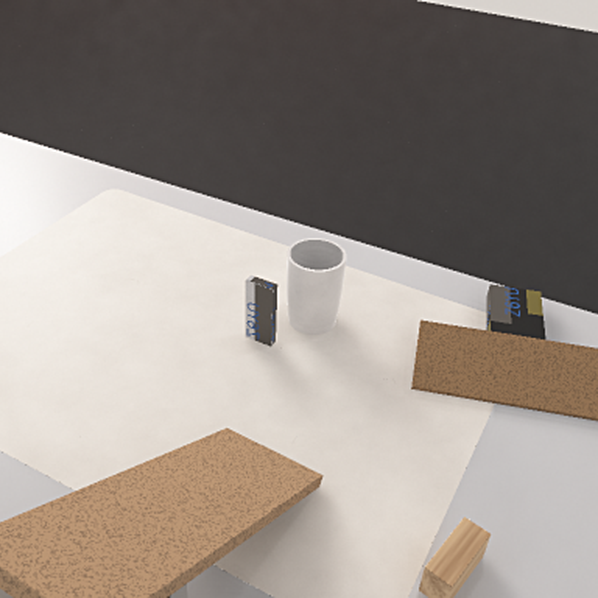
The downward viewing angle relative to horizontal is 38°.
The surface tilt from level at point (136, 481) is 30°.
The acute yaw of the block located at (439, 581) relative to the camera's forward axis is 38°.
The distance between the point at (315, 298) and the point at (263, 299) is 47mm.
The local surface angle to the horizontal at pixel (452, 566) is 1°.
